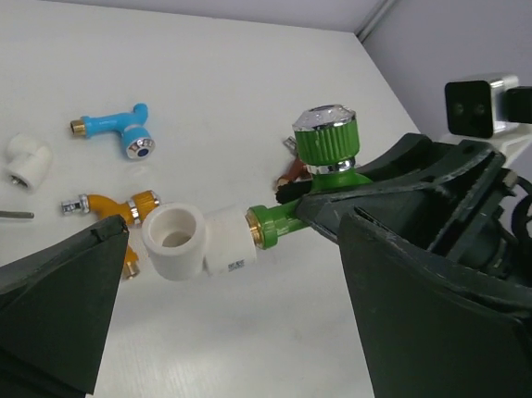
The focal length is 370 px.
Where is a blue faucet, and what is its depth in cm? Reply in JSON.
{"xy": [137, 143], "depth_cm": 45.5}
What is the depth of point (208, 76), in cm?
61.7
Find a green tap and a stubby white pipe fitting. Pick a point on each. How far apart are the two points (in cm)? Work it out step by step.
Green tap: pixel (326, 133), depth ~ 21.1 cm
Stubby white pipe fitting: pixel (189, 242), depth ~ 20.0 cm
Difference in the image plane ~ 9.9 cm
Depth difference = 21.1 - 20.0 = 1.1 cm
Distance = sqrt(difference in the image plane**2 + depth difference**2) = sqrt(9.9**2 + 1.1**2) = 10.0 cm
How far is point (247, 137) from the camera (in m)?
0.58
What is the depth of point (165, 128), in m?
0.53
